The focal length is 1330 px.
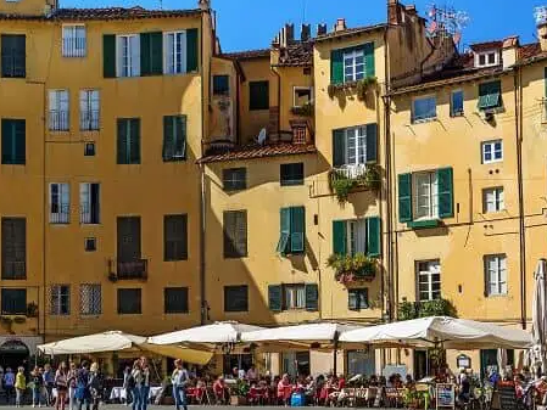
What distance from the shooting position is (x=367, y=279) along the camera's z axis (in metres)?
49.4

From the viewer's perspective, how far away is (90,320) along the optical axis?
2106 inches

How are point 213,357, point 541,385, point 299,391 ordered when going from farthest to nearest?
point 213,357
point 299,391
point 541,385

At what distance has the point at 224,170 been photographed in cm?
5352

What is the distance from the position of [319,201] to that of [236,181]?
3.78m

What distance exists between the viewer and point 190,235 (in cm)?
5353

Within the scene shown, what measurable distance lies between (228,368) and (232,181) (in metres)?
7.44

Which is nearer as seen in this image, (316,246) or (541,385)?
(541,385)

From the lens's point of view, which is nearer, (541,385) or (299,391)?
(541,385)

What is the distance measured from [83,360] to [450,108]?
1709 cm

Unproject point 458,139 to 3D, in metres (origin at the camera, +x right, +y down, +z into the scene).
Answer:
(6.49, -2.30, 47.99)

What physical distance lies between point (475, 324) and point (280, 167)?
15.4 metres

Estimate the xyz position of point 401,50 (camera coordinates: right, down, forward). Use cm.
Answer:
(479, -583, 5145)

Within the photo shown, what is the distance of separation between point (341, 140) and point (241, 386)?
38.8ft

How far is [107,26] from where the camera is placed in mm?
55651

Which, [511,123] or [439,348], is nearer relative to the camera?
[439,348]

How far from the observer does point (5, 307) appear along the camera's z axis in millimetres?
52887

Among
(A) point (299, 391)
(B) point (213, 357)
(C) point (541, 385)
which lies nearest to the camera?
(C) point (541, 385)

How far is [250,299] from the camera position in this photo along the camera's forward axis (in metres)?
52.1

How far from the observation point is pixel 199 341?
1680 inches

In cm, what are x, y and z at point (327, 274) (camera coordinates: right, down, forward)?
(202, 263, 5079)

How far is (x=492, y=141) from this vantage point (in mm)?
47012

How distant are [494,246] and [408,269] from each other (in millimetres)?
3570
